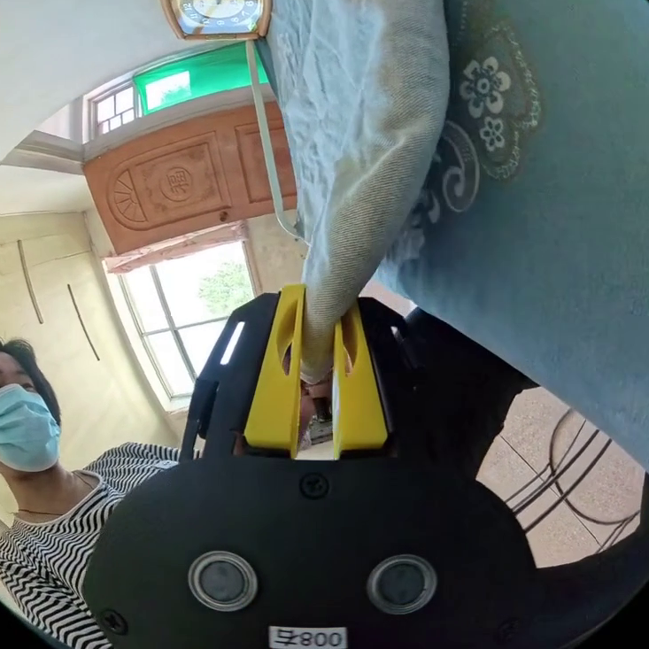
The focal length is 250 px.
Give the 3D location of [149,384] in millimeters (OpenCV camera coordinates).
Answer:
(-3079, 1146, 3691)

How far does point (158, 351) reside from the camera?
12.541 ft

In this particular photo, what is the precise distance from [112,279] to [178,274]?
113.2 centimetres

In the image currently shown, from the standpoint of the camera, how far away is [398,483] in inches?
1.96

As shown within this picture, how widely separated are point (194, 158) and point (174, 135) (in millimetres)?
312

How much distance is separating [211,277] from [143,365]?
203.2cm

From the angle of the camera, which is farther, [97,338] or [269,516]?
[97,338]

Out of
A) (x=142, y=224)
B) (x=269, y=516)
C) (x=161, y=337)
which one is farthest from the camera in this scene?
(x=161, y=337)

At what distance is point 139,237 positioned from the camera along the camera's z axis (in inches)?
80.39

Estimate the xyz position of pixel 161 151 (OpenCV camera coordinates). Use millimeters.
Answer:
(-1492, -1531, 1594)

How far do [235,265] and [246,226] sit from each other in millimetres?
667

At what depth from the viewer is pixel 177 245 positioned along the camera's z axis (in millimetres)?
2901

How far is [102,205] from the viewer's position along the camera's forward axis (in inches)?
66.54

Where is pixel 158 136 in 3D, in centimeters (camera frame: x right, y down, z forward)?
(-151.7, -165.6, 150.6)

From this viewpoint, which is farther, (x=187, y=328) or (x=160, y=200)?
(x=187, y=328)

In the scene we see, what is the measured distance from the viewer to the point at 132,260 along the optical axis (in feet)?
9.304

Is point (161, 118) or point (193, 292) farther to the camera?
point (193, 292)

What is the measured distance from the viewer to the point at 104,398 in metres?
2.617

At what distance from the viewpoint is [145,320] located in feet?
11.572

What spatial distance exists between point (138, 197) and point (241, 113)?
1.278 metres

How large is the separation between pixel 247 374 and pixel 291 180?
94.39 inches

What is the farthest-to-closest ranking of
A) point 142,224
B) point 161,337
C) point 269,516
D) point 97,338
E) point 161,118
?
point 161,337 → point 97,338 → point 142,224 → point 161,118 → point 269,516

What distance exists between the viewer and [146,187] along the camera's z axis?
174.4 cm
